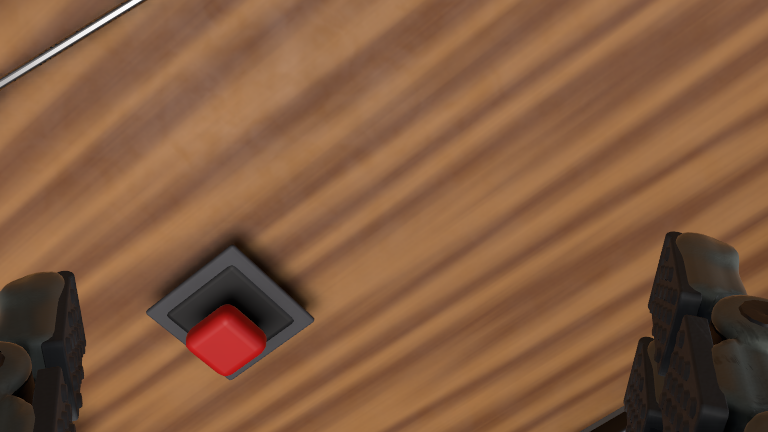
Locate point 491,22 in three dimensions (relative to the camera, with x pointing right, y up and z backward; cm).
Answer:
(8.6, 15.5, -54.2)

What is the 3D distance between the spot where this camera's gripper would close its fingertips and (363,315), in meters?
0.529

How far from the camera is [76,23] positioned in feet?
1.697

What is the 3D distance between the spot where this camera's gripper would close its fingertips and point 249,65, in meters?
0.436

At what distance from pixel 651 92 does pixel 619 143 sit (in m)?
0.051

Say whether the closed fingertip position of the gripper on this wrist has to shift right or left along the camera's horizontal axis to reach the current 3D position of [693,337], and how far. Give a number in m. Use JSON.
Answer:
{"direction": "right", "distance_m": 0.051}

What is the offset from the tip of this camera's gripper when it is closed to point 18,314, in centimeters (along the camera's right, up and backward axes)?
(-6.3, 0.3, 2.1)

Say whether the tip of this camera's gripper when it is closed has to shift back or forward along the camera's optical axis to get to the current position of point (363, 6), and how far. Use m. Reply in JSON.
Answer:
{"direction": "forward", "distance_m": 0.384}

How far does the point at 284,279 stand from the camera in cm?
64.1

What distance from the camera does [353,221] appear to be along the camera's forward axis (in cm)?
61.7

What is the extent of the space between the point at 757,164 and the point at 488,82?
270 millimetres

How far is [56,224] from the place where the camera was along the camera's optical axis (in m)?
0.596

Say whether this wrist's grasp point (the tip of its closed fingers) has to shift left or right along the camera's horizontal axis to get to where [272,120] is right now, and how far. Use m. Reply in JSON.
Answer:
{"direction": "left", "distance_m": 0.090}

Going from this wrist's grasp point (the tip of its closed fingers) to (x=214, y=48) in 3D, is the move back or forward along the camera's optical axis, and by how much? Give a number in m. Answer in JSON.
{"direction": "forward", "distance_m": 0.390}

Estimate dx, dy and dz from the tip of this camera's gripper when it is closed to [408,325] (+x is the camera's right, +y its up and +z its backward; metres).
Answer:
(0.028, -0.089, -0.534)

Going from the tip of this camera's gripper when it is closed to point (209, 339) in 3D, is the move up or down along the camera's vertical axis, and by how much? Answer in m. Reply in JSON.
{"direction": "down", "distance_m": 0.084}

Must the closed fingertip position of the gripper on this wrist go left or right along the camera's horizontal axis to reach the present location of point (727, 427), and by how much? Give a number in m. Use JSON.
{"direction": "right", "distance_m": 0.050}

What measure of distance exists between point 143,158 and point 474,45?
11.51 inches

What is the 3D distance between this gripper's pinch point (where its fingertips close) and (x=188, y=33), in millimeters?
442

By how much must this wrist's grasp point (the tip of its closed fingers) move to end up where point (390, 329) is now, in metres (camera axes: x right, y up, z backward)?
(0.010, -0.093, -0.534)
